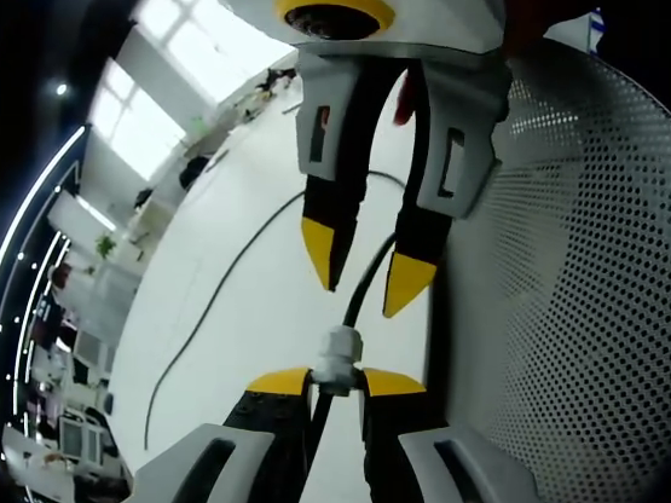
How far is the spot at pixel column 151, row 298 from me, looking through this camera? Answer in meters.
Its depth is about 0.725 m.
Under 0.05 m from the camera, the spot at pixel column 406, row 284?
no
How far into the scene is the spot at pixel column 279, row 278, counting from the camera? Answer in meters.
0.405 m, roughly.
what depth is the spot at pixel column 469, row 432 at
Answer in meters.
Roughly 0.049 m from the viewpoint.
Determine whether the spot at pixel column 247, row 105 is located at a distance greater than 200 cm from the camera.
no
